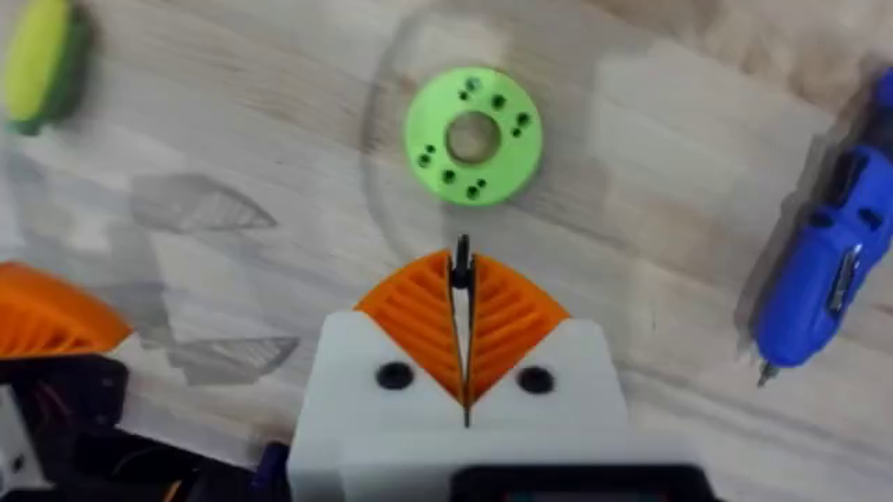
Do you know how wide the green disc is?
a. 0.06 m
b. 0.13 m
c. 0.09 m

c.

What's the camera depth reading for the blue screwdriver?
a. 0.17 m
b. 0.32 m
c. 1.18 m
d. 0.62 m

b.

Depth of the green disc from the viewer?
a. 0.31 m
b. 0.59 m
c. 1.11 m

a.

